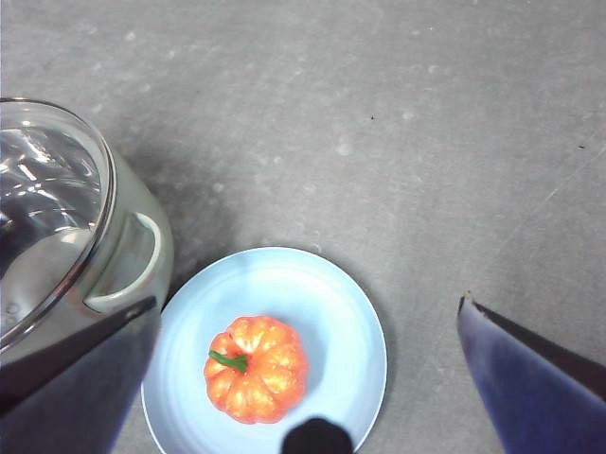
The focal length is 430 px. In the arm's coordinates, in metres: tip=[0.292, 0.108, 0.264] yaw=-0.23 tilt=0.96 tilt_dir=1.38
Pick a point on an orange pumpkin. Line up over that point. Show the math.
Orange pumpkin: at (256, 369)
Going straight down, the gripper lands at: (322, 430)
Gap right in the image ≈ -0.048 m
Gap up in the image ≈ 0.032 m
Image right, in the arm's axes = (cos(yaw), sin(yaw)) = (cos(-0.23), sin(-0.23)) = (0.974, -0.228)
Image up, in the arm's axes = (-sin(yaw), cos(yaw)) = (0.228, 0.974)
Move = gap right × image right + gap up × image up = -0.048 × (0.974, -0.228) + 0.032 × (0.228, 0.974) = (-0.039, 0.042) m
New position = tip + move = (0.292, 0.108) + (-0.039, 0.042) = (0.253, 0.150) m
Distance to move = √((-0.039)² + 0.042²) = 0.057 m
Lined up to begin with (within 0.02 m)? 0.057 ≥ 0.02, so no
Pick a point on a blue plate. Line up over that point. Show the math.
Blue plate: at (291, 286)
Going straight down, the gripper lands at: (322, 430)
Gap right in the image ≈ -0.028 m
Gap up in the image ≈ 0.120 m
Image right, in the arm's axes = (cos(yaw), sin(yaw)) = (cos(-0.23), sin(-0.23)) = (0.974, -0.228)
Image up, in the arm's axes = (-sin(yaw), cos(yaw)) = (0.228, 0.974)
Move = gap right × image right + gap up × image up = -0.028 × (0.974, -0.228) + 0.120 × (0.228, 0.974) = (0.000, 0.123) m
New position = tip + move = (0.292, 0.108) + (0.000, 0.123) = (0.292, 0.231) m
Distance to move = √(0.000² + 0.123²) = 0.123 m
Lined up to begin with (within 0.02 m)? 0.123 ≥ 0.02, so no
